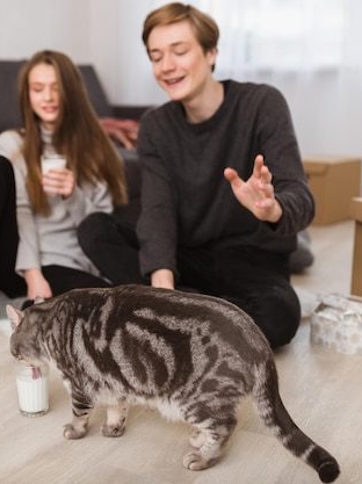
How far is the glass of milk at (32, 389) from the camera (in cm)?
154.7
